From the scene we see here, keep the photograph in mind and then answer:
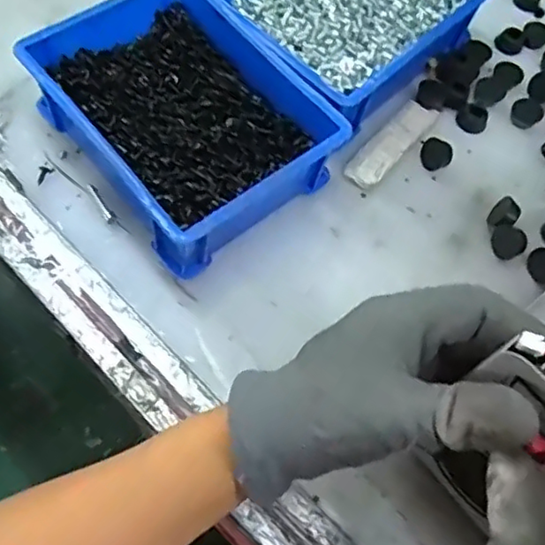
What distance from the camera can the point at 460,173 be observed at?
48.8 centimetres

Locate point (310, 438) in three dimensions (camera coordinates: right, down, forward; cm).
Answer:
(1.5, 6.7, 25.9)

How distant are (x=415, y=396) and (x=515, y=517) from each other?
5.2cm

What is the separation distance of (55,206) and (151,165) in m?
0.077

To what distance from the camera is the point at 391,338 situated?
266mm

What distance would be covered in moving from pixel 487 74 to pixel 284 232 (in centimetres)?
23.0

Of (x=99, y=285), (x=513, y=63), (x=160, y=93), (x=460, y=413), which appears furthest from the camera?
(x=513, y=63)

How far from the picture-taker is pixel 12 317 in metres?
1.200

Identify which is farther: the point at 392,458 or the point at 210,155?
the point at 210,155

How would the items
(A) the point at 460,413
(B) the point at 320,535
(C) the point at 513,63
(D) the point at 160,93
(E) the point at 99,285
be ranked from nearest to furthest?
(A) the point at 460,413 → (B) the point at 320,535 → (E) the point at 99,285 → (D) the point at 160,93 → (C) the point at 513,63

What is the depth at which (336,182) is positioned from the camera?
0.471 m

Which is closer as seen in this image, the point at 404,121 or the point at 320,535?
the point at 320,535

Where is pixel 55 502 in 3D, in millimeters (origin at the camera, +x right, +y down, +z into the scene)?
(-102, 107, 295)

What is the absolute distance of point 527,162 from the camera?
1.631ft

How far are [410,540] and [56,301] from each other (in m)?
0.262

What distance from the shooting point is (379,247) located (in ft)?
1.498

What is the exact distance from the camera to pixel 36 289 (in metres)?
0.414

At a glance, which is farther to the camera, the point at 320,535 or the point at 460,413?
the point at 320,535

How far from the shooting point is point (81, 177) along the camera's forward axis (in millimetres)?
454

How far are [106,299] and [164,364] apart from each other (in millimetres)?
61

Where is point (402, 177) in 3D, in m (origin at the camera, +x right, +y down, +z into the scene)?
(0.099, -0.073, 0.480)

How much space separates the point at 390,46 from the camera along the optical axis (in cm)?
49.1

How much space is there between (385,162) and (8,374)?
966 millimetres
